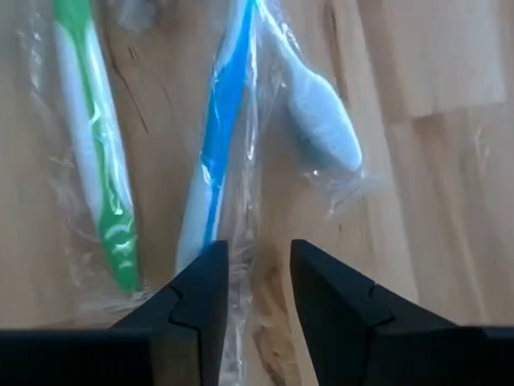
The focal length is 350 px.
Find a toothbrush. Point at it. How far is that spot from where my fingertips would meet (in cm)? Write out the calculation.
Where the fingertips would meet: at (265, 252), depth ≈ 10.9 cm
Toothbrush: at (92, 119), depth ≈ 10.3 cm
Ahead = object depth - fingertip depth = 10.3 - 10.9 = -0.6 cm
Right of the fingertips ≈ -5.2 cm
Down from the fingertips ≈ -4.0 cm
Distance = √(ahead² + right² + down²) = √((-0.6)² + (-5.2)² + (-4.0)²) = 6.6 cm
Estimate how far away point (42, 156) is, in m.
0.112
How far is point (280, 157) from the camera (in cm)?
11.2
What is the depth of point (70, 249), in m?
0.112
